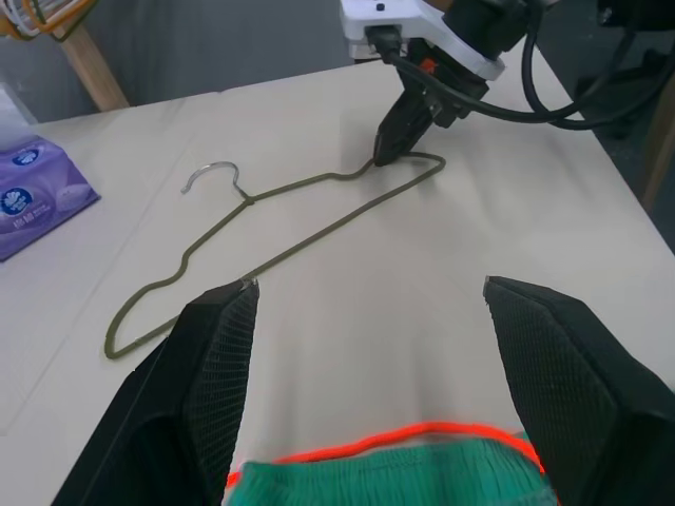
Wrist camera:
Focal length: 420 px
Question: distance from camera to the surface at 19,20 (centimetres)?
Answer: Roughly 41.9 centimetres from the viewpoint.

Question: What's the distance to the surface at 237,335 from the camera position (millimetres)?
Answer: Depth: 85 millimetres.

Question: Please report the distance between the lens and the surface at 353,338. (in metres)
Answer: Somewhere near 0.235 metres.

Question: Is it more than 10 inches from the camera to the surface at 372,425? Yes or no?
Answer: no

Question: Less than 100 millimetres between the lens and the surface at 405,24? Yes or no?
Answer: no

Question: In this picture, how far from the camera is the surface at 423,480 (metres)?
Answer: That's 0.170 metres.

